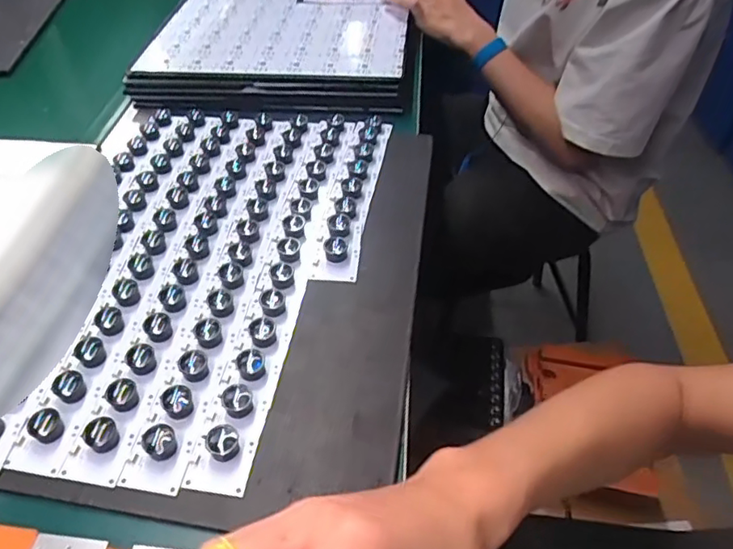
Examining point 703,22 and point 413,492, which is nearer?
point 413,492

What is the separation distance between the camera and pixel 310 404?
1.426 ft

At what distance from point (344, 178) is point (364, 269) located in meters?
0.12

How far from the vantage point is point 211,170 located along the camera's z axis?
2.103 ft

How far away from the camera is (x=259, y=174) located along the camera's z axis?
2.046ft

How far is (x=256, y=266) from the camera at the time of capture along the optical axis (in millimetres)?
531

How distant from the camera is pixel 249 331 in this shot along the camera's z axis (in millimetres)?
464

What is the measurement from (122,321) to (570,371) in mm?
771

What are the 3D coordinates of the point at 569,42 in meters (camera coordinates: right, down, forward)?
(0.266, -0.307, 0.777)

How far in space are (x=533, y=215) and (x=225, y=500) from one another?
67.2cm

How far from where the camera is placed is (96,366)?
0.45 metres

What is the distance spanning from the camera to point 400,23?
2.816 feet

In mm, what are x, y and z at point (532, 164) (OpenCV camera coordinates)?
(247, -165, 880)

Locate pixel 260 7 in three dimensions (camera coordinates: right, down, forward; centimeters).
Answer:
(-16.2, -40.7, 86.6)

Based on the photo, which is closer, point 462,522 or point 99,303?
point 462,522

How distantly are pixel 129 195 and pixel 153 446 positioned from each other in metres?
0.30

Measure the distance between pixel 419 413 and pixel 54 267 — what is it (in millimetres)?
603

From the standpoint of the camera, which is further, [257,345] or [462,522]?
[257,345]

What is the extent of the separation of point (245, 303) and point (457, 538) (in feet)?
0.97

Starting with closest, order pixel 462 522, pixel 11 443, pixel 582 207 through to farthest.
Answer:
pixel 462 522 → pixel 11 443 → pixel 582 207

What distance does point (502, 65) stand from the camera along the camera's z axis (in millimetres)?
823

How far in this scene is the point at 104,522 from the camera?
372 millimetres

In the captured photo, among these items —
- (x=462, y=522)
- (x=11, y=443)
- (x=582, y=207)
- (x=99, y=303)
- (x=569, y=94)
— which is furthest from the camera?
(x=582, y=207)
